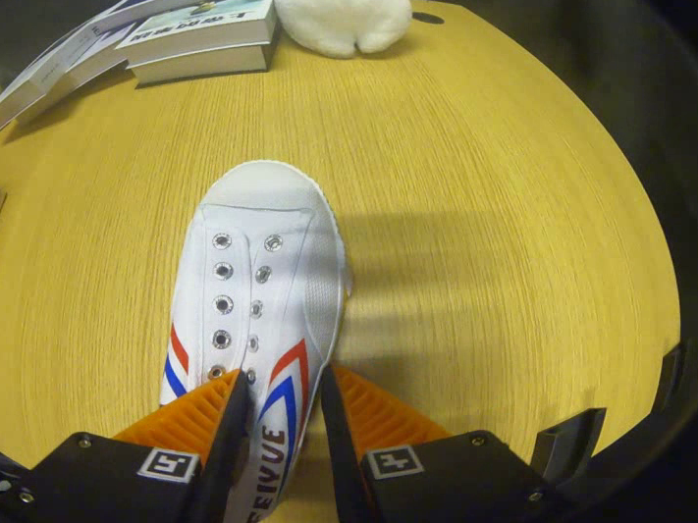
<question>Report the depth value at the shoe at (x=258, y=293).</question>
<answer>141 mm</answer>
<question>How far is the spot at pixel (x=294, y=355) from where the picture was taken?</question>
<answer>132 mm</answer>
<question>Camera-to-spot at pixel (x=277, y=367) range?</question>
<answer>129 mm</answer>
